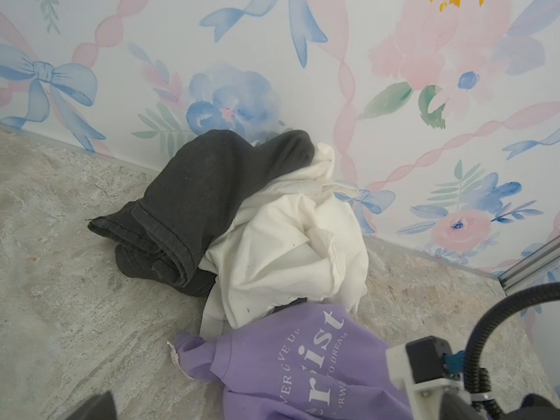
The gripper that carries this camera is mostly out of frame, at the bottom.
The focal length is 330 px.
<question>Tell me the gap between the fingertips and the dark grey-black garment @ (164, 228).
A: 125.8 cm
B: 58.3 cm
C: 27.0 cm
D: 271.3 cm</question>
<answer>C</answer>
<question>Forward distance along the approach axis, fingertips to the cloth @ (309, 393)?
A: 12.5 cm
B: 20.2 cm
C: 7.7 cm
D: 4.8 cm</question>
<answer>B</answer>
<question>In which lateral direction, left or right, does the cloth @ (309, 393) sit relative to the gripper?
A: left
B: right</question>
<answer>B</answer>
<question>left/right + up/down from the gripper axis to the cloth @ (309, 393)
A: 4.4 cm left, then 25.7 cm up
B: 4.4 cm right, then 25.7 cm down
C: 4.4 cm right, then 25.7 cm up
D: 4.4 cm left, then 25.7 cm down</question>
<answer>B</answer>
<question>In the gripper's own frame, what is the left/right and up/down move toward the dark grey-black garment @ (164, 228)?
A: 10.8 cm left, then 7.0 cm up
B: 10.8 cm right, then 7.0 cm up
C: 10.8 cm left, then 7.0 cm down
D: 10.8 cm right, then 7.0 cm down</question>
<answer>C</answer>
